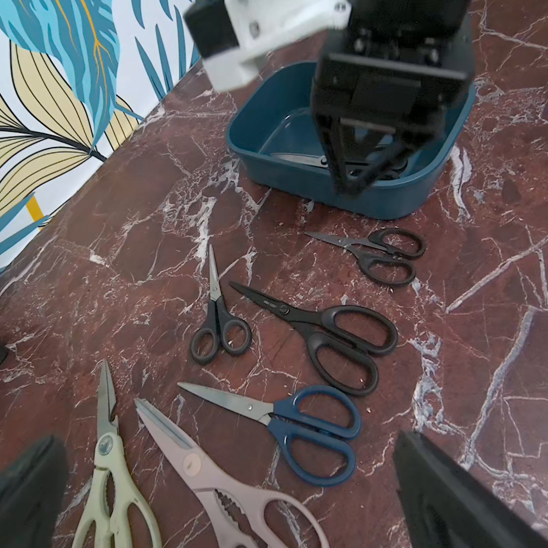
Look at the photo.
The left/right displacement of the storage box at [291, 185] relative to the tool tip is 7.2cm to the right.
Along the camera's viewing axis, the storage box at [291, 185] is 39.5cm out.
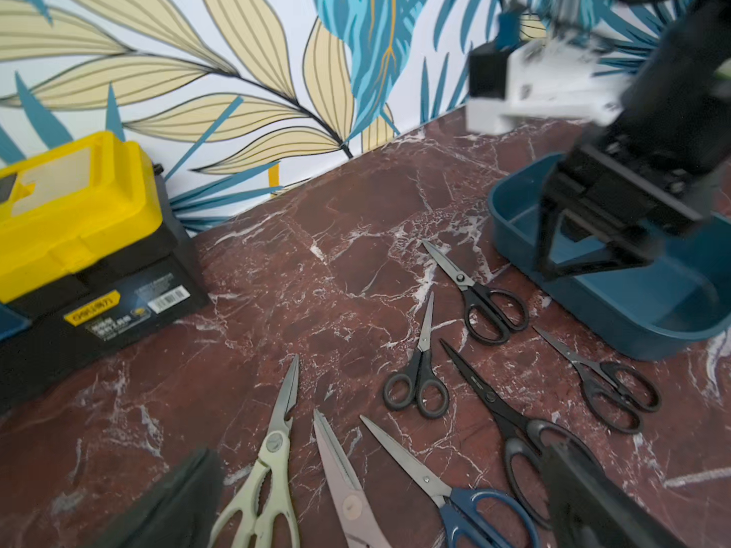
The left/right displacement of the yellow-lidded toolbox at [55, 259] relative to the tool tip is 30.1cm to the left.
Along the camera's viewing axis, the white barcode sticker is 40.8cm out.
